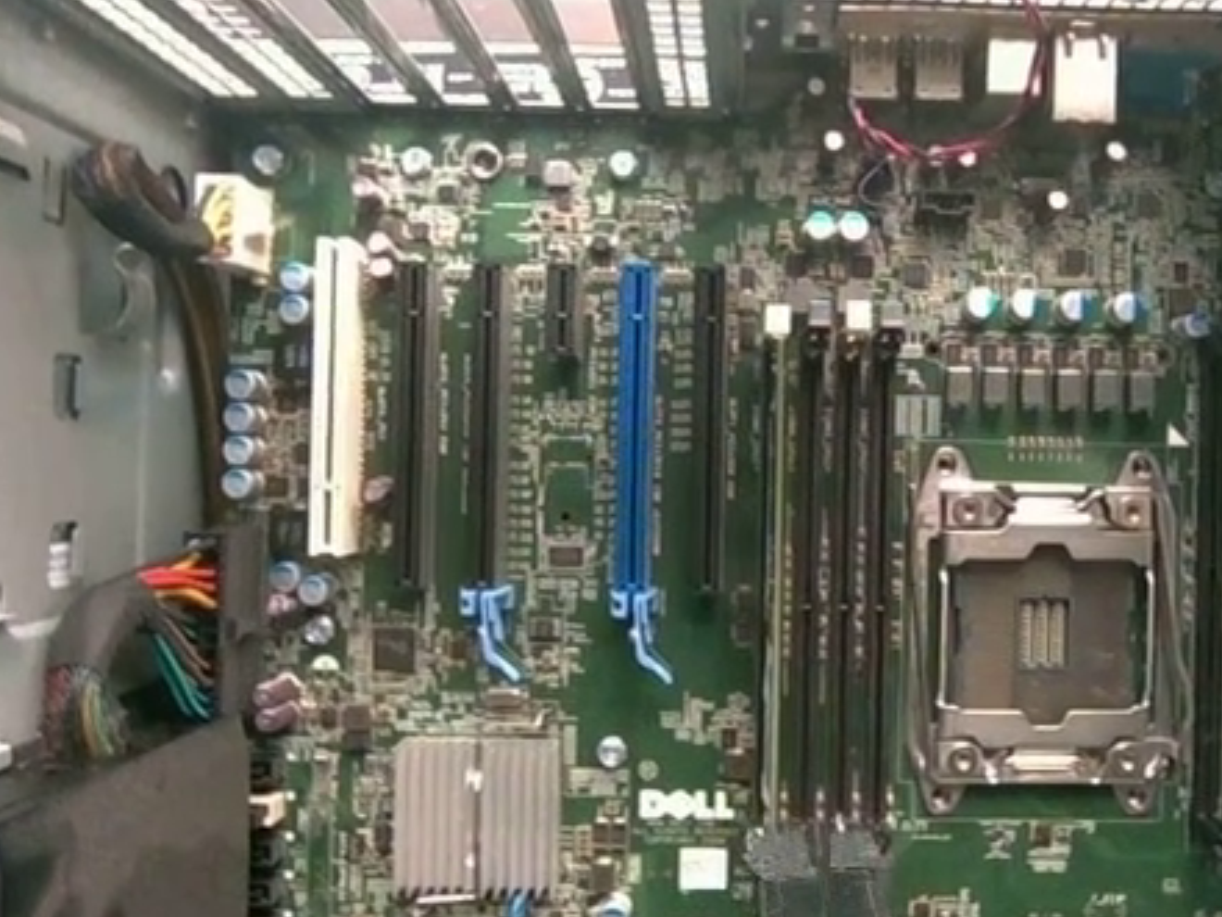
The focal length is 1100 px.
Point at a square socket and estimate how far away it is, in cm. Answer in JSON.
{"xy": [1042, 621], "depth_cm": 31.0}
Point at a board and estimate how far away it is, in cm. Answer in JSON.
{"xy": [559, 565], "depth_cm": 30.9}
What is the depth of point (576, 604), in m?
0.31
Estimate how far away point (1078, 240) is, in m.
0.32
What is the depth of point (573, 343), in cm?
30.2
